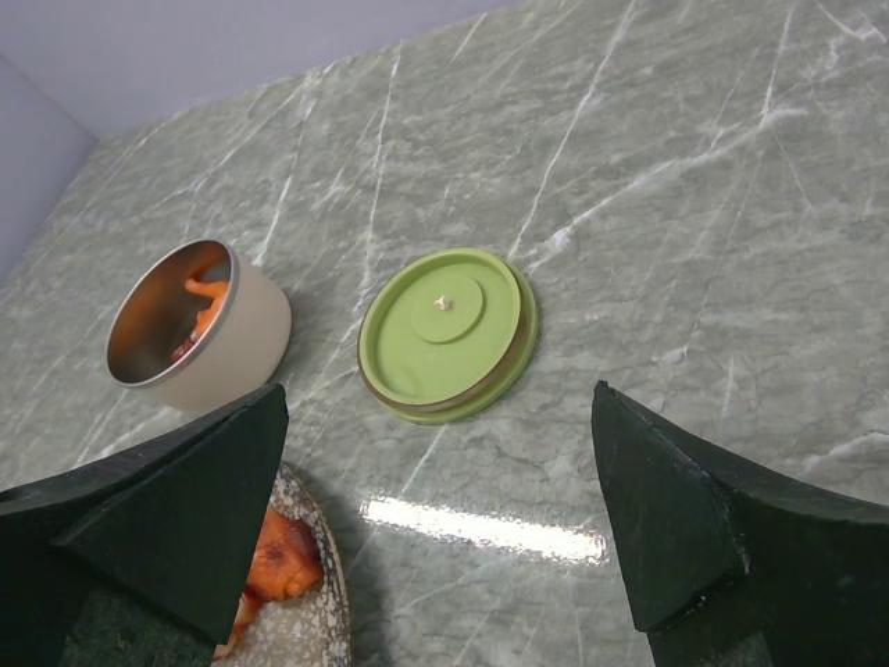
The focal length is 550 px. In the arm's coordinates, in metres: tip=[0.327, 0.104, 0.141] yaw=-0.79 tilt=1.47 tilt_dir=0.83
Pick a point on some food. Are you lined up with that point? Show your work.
Food: pixel (285, 566)
Going straight down, the gripper lands at: (575, 515)
Gap right in the image ≈ -0.142 m
Gap up in the image ≈ -0.017 m
Image right, in the arm's axes = (cos(yaw), sin(yaw)) = (cos(-0.79), sin(-0.79)) = (0.704, -0.710)
Image up, in the arm's axes = (-sin(yaw), cos(yaw)) = (0.710, 0.704)
Move = gap right · image right + gap up · image up = -0.142 · (0.704, -0.710) + (-0.017) · (0.710, 0.704) = (-0.112, 0.089) m
Target = tip + move = (0.327, 0.104) + (-0.112, 0.089) = (0.215, 0.193) m
Distance to move = √((-0.112)² + 0.089²) = 0.143 m
Lined up (within 0.02 m)? 0.143 ≥ 0.02, so no
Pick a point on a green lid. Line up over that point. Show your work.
Green lid: pixel (449, 332)
Going straight down, the gripper lands at: (575, 515)
Gap right in the image ≈ -0.058 m
Gap up in the image ≈ 0.106 m
Image right, in the arm's axes = (cos(yaw), sin(yaw)) = (cos(-0.79), sin(-0.79)) = (0.704, -0.710)
Image up, in the arm's axes = (-sin(yaw), cos(yaw)) = (0.710, 0.704)
Move = gap right · image right + gap up · image up = -0.058 · (0.704, -0.710) + 0.106 · (0.710, 0.704) = (0.034, 0.116) m
Target = tip + move = (0.327, 0.104) + (0.034, 0.116) = (0.361, 0.220) m
Distance to move = √(0.034² + 0.116²) = 0.121 m
Lined up before moving (within 0.02 m)? 0.121 ≥ 0.02, so no
